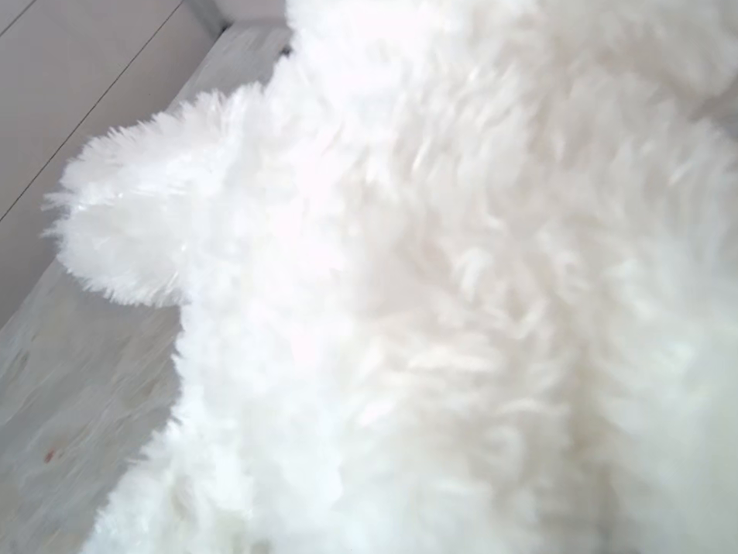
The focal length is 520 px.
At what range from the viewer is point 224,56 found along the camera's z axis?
73.1 cm

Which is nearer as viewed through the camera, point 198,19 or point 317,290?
point 317,290

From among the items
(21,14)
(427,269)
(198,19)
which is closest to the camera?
(427,269)

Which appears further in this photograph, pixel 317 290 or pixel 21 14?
pixel 21 14

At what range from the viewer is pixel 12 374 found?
56.7 cm

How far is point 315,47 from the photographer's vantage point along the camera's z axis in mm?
91

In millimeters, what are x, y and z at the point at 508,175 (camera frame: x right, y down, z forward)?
(20, -13, 72)

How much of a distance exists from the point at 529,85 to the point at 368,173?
0.027 metres

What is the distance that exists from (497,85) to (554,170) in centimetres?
1.5

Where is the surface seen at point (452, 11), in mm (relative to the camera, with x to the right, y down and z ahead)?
(14, -41, 82)

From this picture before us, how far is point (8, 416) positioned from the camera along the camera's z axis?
0.538 metres

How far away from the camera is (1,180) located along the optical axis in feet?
2.086

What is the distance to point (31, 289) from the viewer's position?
0.686 metres

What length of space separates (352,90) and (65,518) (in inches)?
18.96

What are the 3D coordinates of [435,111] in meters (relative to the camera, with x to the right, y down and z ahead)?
(0.010, -0.023, 0.077)

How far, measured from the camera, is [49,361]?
0.554 metres

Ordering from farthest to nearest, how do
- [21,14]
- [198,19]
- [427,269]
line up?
[198,19]
[21,14]
[427,269]

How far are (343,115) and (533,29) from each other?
33 millimetres

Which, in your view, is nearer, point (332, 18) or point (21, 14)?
point (332, 18)

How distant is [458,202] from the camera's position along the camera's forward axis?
2.87 inches

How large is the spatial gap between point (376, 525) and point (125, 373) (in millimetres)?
493

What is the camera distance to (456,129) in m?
0.075

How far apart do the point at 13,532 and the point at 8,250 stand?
33.7 cm
